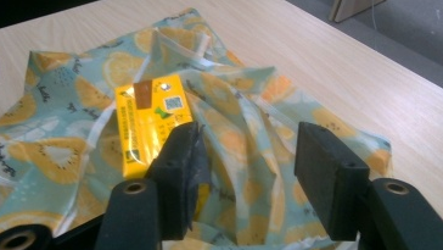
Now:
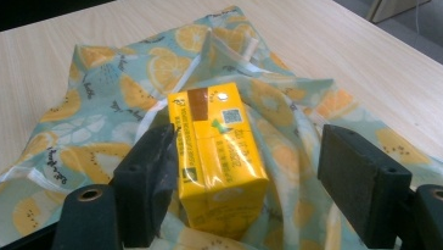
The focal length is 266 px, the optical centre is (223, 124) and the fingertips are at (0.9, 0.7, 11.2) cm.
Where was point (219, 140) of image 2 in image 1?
[161, 125]
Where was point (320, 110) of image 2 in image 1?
[264, 96]
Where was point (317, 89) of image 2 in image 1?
[262, 77]
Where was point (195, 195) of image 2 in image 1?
[138, 173]
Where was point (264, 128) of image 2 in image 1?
[213, 117]
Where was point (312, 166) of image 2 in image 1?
[258, 148]
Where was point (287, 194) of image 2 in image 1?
[236, 173]
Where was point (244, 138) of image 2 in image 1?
[183, 121]
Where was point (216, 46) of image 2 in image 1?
[165, 45]
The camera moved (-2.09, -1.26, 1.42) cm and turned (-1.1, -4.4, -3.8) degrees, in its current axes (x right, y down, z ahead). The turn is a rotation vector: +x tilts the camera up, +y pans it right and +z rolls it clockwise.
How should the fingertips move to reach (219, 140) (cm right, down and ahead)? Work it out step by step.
In image 1: (161, 125)
Lens distortion: small
Corrected for the turn = (161, 125) rotated by (1.1, 4.4, 3.8) degrees = (182, 117)
Disparity in x = 182 - 219 = -37 px
Pixels from centre = 182 - 223 = -41 px
Depth = (focal length × move right - pixels from centre × move ahead) / disparity = (266 × (-2.09) - (-41) × 1.42) / (-37) = (-555.94 - (-58.22)) / (-37) = -497.72 / (-37) = 13.5 cm
Right of the camera = (x - centre x) × depth / focal length = (219 - 223) × 13.5 / 266 = -0.2 cm
Down from the camera = (y - centre y) × depth / focal length = (140 - 124) × 13.5 / 266 = 0.8 cm
From the fingertips = (right, down, depth) - fingertips = (-0.2, 0.8, 13.5) - (0.9, 0.7, 11.2) = (-1.1, 0.1, 2.3) cm
If I closed now, would that point be between the fingertips? no
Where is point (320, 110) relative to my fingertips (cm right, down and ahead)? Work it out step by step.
In image 1: (264, 96)
Lens distortion: small
Corrected for the turn = (264, 96) rotated by (1.1, 4.4, 3.8) degrees = (287, 94)
Disparity in x = 287 - 320 = -33 px
Pixels from centre = 287 - 223 = 64 px
Depth = (focal length × move right - pixels from centre × move ahead) / disparity = (266 × (-2.09) - 64 × 1.42) / (-33) = (-555.94 - 90.88) / (-33) = -646.82 / (-33) = 19.6 cm
Right of the camera = (x - centre x) × depth / focal length = (320 - 223) × 19.6 / 266 = 7.1 cm
Down from the camera = (y - centre y) × depth / focal length = (110 - 124) × 19.6 / 266 = -1.0 cm
From the fingertips = (right, down, depth) - fingertips = (7.1, -1.0, 19.6) - (0.9, 0.7, 11.2) = (6.2, -1.7, 8.4) cm
If I closed now, would that point be between the fingertips? no
